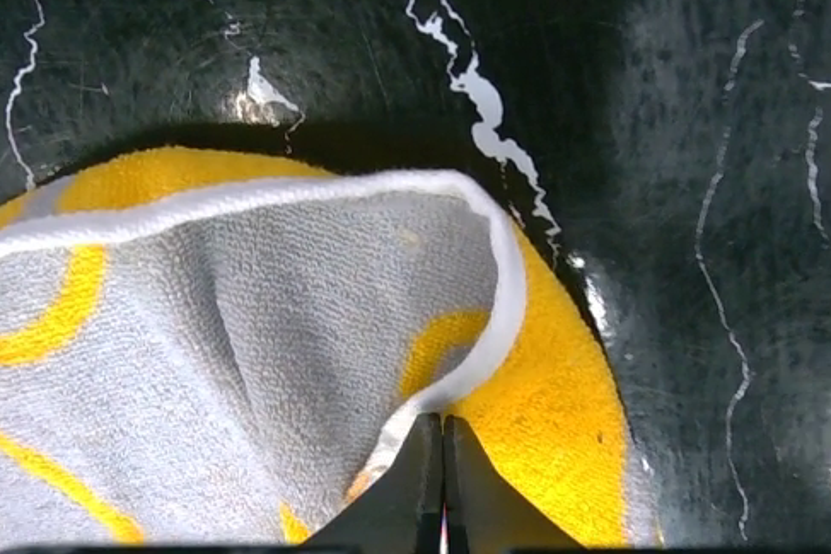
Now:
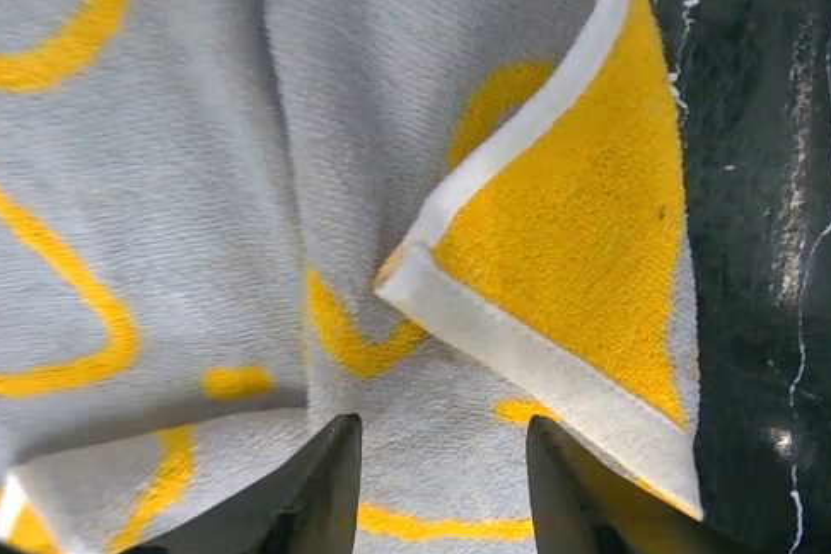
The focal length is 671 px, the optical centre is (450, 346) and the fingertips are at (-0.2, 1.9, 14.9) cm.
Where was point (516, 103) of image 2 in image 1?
[456, 343]
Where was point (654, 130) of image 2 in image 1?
[577, 379]
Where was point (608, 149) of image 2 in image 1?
[539, 390]
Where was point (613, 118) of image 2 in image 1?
[539, 368]
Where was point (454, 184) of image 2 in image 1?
[411, 411]
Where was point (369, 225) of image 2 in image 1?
[333, 460]
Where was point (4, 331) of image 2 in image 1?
[25, 539]
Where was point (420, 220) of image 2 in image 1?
[382, 445]
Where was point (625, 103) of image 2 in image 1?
[547, 357]
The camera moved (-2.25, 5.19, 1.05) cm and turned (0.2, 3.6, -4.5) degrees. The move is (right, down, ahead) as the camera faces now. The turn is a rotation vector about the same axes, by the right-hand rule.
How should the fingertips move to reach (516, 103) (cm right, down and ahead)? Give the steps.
Match in image 1: (456, 343)
Lens distortion: small
Without the rotation = (456, 343) rotated by (-0.2, -3.6, 4.5) degrees = (414, 344)
Parallax in y = 344 - 103 = 241 px
Pixels from centre = 344 - 346 = -2 px
Depth = (focal length * move down - pixels from centre * move ahead) / parallax = (671 * 5.19 - (-2) * 1.05) / 241 = (3482.49 - (-2.1)) / 241 = 3484.59 / 241 = 14.5 cm
Right of the camera = (x - centre x) * depth / focal length = (516 - 450) * 14.5 / 671 = 1.4 cm
Down from the camera = (y - centre y) * depth / focal length = (103 - 346) * 14.5 / 671 = -5.3 cm
Offset = (right, down, depth) - fingertips = (1.4, -5.3, 14.5) - (-0.2, 1.9, 14.9) = (1.6, -7.2, -0.4) cm
Between the fingers? no
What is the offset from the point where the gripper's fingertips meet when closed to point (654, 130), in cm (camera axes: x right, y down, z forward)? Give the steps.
Match in image 1: (577, 379)
Lens distortion: small
Without the rotation = (577, 379) rotated by (-0.2, -3.6, 4.5) degrees = (531, 389)
Parallax in y = 389 - 130 = 259 px
Pixels from centre = 389 - 346 = 43 px
Depth = (focal length * move down - pixels from centre * move ahead) / parallax = (671 * 5.19 - 43 * 1.05) / 259 = (3482.49 - 45.15) / 259 = 3437.34 / 259 = 13.3 cm
Right of the camera = (x - centre x) * depth / focal length = (654 - 450) * 13.3 / 671 = 4.0 cm
Down from the camera = (y - centre y) * depth / focal length = (130 - 346) * 13.3 / 671 = -4.3 cm
Offset = (right, down, depth) - fingertips = (4.0, -4.3, 13.3) - (-0.2, 1.9, 14.9) = (4.2, -6.2, -1.6) cm
Between the fingers? no
